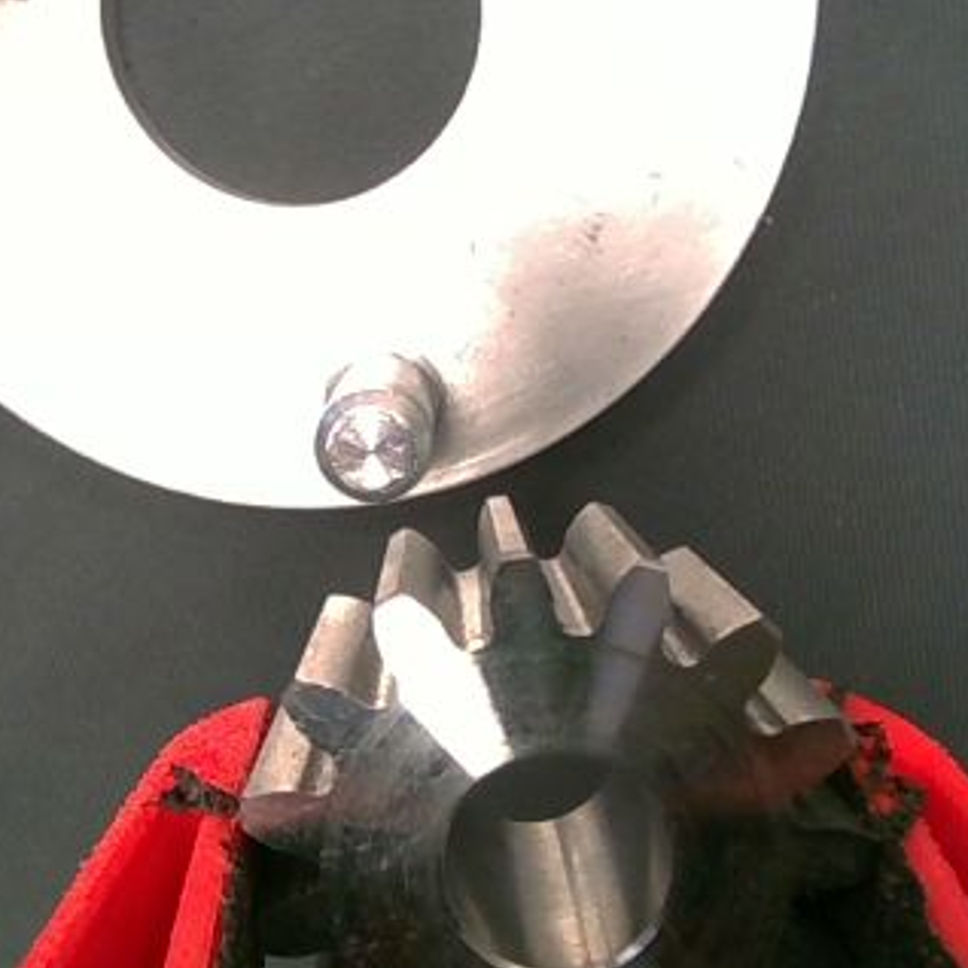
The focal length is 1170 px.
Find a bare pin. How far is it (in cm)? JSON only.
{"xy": [366, 433], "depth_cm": 14.5}
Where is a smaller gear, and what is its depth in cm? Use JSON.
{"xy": [552, 853], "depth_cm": 8.0}
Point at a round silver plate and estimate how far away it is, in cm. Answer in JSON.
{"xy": [631, 159], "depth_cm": 16.0}
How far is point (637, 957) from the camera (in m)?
0.074
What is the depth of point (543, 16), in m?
0.155
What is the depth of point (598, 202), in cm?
16.1
